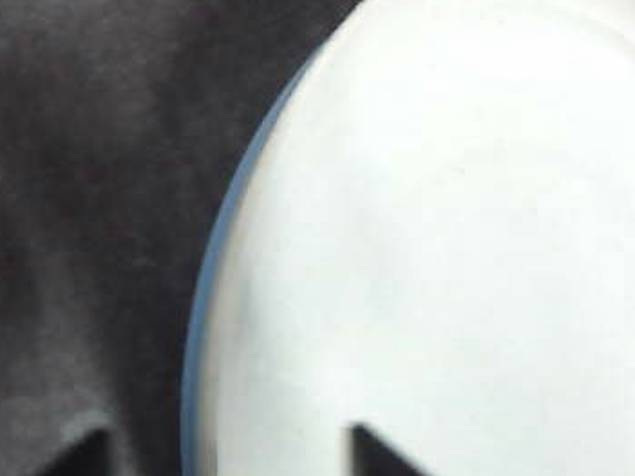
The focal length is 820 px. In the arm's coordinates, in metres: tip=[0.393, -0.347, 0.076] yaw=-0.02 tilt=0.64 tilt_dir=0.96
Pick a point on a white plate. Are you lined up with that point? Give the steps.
White plate: pixel (505, 243)
Where the gripper would land if lowered straight down: (186, 440)
Error right in the picture ≈ 0.086 m
Error up in the picture ≈ 0.044 m
Picture right, in the arm's axes = (cos(yaw), sin(yaw)) = (cos(-0.02), sin(-0.02)) = (1.000, -0.020)
Picture up, in the arm's axes = (-sin(yaw), cos(yaw)) = (0.020, 1.000)
Move = error right × picture right + error up × picture up = 0.086 × (1.000, -0.020) + 0.044 × (0.020, 1.000) = (0.087, 0.042) m
Target = tip + move = (0.393, -0.347) + (0.087, 0.042) = (0.480, -0.305) m
Length of the move = √(0.087² + 0.042²) = 0.097 m
Lined up (within 0.02 m)? 0.097 ≥ 0.02, so no
